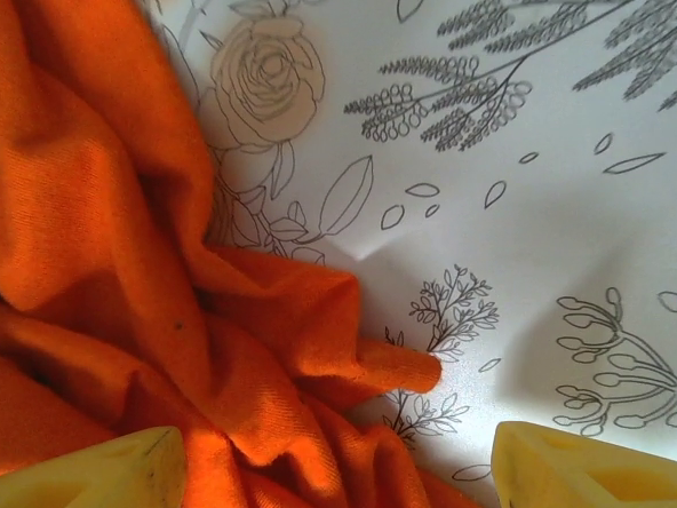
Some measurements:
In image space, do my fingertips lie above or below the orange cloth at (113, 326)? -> below
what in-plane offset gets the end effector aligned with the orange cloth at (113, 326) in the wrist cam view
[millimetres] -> 52 left, 17 up
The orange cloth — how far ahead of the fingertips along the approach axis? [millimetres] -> 19
